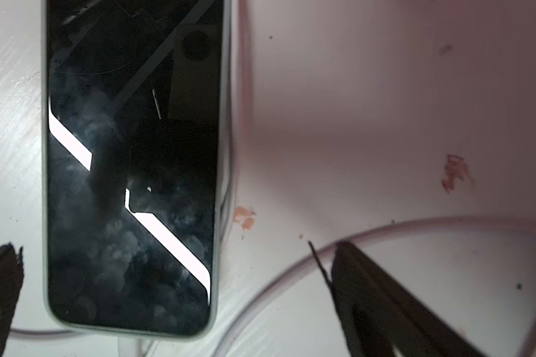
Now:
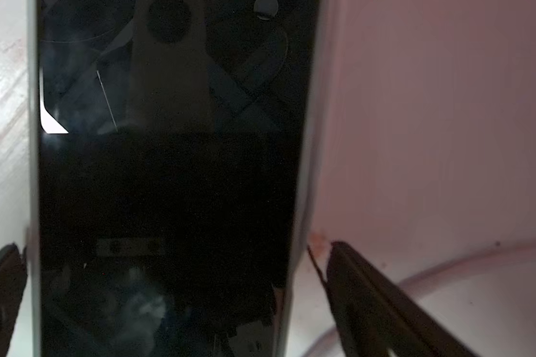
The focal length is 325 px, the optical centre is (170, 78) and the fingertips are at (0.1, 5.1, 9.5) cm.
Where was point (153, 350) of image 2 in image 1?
[124, 287]
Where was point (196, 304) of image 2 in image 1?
[152, 252]
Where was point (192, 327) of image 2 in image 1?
[150, 270]
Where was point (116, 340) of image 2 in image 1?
[98, 278]
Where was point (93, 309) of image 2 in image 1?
[82, 254]
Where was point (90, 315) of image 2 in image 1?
[80, 258]
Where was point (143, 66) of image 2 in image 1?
[113, 88]
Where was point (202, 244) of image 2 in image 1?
[154, 210]
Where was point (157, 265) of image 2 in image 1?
[125, 222]
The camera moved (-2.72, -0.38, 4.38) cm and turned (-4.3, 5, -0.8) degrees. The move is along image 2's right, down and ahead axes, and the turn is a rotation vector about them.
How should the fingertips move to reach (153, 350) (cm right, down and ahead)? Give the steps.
Same point in image 1: (124, 287)
Lens distortion: small
Without the rotation = (124, 287) rotated by (4.3, -5, 0.8) degrees = (95, 256)
Shift in y = 256 − 350 = -94 px
Pixels from centre = 256 − 78 = 178 px
Depth = (focal length × move down − pixels from centre × move ahead) ÷ shift = (325 × (-0.38) − 178 × 4.38) ÷ (-94) = (-123.5 − 779.64) ÷ (-94) = -903.14 ÷ (-94) = 9.6 cm
Right of the camera ≈ -0.5 cm
Down from the camera ≈ 7.5 cm
Offset = (right, down, depth) − fingertips = (-0.5, 7.5, 9.6) − (0.1, 5.1, 9.5) = (-0.6, 2.4, 0.1) cm
Is that point where the fingertips would close? no
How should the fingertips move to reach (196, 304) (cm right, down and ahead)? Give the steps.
Same point in image 1: (152, 252)
Lens distortion: small
Without the rotation = (152, 252) rotated by (4.3, -5, 0.8) degrees = (122, 223)
Shift in y = 223 − 304 = -81 px
Pixels from centre = 223 − 78 = 145 px
Depth = (focal length × move down − pixels from centre × move ahead) ÷ shift = (325 × (-0.38) − 145 × 4.38) ÷ (-81) = (-123.5 − 635.1) ÷ (-81) = -758.6 ÷ (-81) = 9.4 cm
Right of the camera ≈ 0.8 cm
Down from the camera ≈ 6.1 cm
Offset = (right, down, depth) − fingertips = (0.8, 6.1, 9.4) − (0.1, 5.1, 9.5) = (0.7, 1.0, -0.1) cm
Is that point where the fingertips would close? yes
